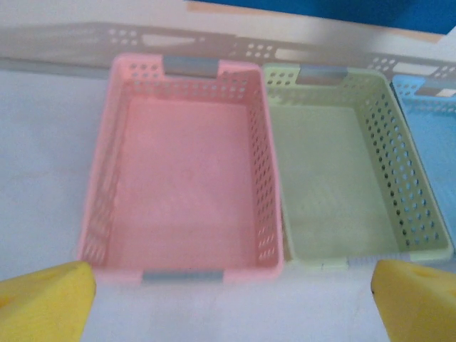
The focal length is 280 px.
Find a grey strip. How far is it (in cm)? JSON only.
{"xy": [211, 276], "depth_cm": 27.9}
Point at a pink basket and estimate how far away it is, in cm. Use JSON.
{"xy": [182, 206], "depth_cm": 38.5}
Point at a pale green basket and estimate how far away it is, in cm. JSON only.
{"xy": [358, 202], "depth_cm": 43.0}
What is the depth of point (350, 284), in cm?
37.9
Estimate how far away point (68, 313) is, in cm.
8.1
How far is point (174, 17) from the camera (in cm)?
40.9
